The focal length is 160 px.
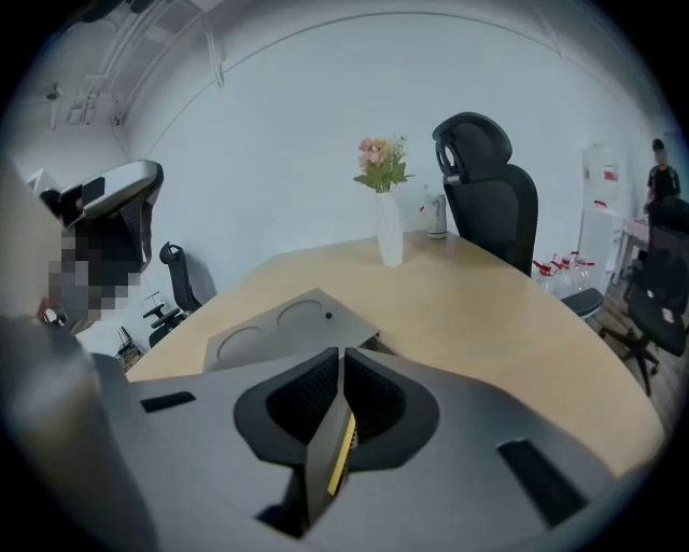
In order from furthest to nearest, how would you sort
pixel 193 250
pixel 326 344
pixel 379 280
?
pixel 193 250
pixel 379 280
pixel 326 344

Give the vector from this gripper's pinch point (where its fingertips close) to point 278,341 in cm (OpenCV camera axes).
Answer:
(-8.8, 4.9, 11.0)

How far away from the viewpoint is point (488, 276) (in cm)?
30.7

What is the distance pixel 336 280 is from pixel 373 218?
49.4 cm

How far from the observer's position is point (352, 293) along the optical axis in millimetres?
392

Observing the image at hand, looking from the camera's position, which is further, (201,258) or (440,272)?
(201,258)

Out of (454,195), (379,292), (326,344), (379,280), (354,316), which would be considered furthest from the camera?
(454,195)

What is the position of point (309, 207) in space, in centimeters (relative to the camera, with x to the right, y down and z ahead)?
(-18.9, -35.1, 85.3)

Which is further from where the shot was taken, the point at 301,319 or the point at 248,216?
the point at 248,216

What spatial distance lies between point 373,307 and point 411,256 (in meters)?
0.283

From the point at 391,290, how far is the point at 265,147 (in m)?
0.996

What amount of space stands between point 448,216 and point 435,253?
0.355 m

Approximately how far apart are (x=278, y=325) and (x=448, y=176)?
0.635 metres

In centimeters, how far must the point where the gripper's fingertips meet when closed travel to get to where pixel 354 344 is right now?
9.1

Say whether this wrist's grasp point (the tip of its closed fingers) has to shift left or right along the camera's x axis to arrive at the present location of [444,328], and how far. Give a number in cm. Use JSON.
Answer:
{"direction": "right", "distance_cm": 16.6}

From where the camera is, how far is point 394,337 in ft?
0.781

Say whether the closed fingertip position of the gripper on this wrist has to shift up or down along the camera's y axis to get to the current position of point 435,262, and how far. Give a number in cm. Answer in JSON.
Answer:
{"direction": "up", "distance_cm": 7.8}

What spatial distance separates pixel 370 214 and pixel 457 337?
733 millimetres

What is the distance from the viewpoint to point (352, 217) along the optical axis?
839mm

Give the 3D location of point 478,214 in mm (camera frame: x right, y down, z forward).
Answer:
(444, -188, 429)

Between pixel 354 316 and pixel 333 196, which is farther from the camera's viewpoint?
pixel 333 196

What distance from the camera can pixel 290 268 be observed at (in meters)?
0.683

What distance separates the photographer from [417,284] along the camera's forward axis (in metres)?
0.361

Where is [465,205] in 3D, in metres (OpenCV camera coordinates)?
(0.454, -0.245, 0.498)

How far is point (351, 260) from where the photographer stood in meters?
0.606

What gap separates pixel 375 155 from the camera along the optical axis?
13.46 inches

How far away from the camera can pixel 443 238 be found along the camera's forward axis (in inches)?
23.85
